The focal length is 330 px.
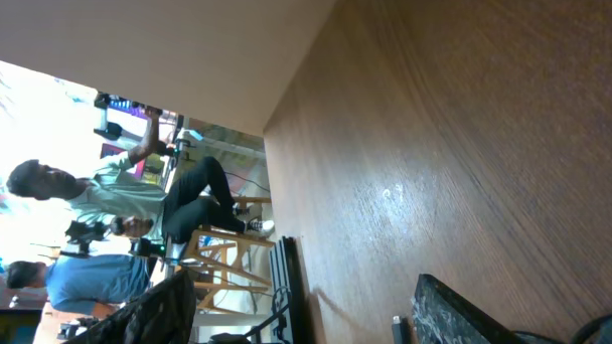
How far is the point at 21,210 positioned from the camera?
2607 millimetres

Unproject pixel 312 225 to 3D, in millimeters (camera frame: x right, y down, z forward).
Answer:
(11, 88, 538)

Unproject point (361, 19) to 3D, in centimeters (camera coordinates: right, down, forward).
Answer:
(9.3, -25.4, 54.0)

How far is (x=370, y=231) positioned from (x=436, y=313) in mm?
342

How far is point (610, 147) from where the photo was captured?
222 millimetres

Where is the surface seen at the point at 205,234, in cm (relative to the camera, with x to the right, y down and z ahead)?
(-57.8, 36.3, 188.8)

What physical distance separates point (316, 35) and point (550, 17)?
469 mm

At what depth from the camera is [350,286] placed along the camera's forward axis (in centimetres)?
42.5

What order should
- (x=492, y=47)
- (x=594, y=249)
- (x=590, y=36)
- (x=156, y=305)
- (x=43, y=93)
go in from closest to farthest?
1. (x=156, y=305)
2. (x=594, y=249)
3. (x=590, y=36)
4. (x=492, y=47)
5. (x=43, y=93)

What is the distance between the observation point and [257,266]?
103.93 inches

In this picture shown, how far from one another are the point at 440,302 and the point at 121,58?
0.741 m

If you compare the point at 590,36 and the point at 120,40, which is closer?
the point at 590,36

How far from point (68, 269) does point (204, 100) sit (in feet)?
6.182

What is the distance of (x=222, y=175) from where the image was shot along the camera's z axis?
1.978m

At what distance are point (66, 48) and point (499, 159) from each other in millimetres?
741

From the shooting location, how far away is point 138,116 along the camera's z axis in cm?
225.9

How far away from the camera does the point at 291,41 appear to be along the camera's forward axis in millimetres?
677

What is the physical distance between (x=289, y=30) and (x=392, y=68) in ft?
0.987

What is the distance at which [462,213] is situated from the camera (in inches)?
12.15

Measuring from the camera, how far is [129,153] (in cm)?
188.7

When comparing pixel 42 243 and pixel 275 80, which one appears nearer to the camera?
pixel 275 80

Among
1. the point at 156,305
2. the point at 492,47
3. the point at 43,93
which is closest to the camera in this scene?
the point at 156,305

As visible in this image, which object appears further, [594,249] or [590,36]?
[590,36]
